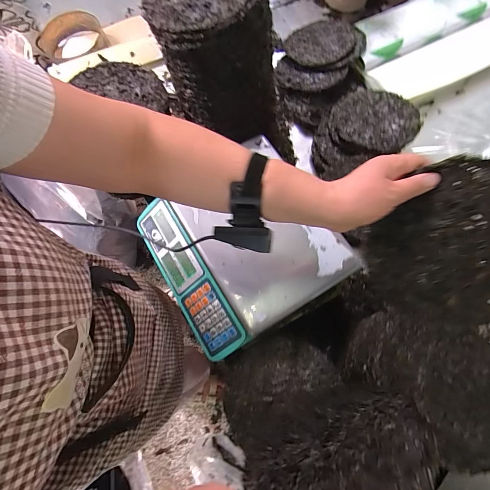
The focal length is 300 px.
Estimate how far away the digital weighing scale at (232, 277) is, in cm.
57.2
